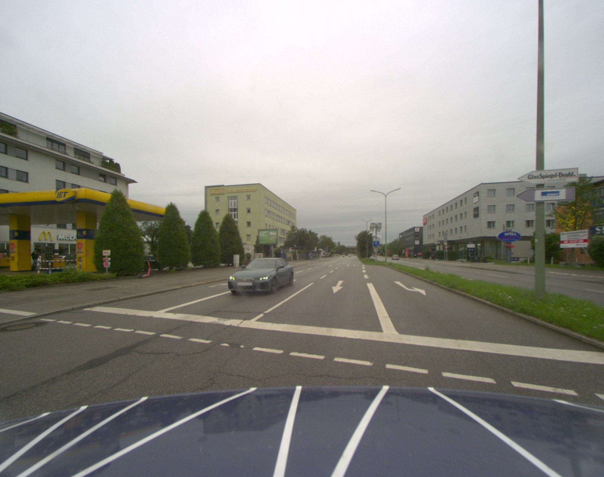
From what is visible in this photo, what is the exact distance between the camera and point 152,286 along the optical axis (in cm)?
1311

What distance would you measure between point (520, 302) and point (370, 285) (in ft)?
22.9

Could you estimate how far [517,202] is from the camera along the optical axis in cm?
669

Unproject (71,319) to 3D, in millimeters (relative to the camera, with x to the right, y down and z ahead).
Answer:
(-6452, 2276, 6970)

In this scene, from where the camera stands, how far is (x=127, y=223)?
15838 mm

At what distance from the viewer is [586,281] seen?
624 inches

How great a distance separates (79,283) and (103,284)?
0.98 meters

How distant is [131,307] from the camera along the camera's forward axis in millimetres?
8591

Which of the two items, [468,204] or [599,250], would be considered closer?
[599,250]

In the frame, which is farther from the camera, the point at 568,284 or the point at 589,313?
the point at 568,284

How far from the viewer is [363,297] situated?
31.5ft

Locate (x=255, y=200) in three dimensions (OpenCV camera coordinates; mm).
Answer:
(-11723, -9388, 64880)

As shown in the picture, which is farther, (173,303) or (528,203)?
(173,303)

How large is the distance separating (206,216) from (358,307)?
21.4 metres

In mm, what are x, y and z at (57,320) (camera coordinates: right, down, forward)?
(-6755, 2267, 6871)

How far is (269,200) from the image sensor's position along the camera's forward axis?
7100 centimetres

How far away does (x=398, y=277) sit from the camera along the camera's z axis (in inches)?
686

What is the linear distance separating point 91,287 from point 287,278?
9539 millimetres

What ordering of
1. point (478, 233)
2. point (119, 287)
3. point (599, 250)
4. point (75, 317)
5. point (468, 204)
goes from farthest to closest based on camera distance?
point (468, 204) → point (478, 233) → point (599, 250) → point (119, 287) → point (75, 317)

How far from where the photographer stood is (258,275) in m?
10.0

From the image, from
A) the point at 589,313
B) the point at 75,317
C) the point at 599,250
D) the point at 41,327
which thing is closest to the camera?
the point at 589,313

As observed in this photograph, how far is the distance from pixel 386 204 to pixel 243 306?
31.6 m

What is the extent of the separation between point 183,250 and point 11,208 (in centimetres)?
1121
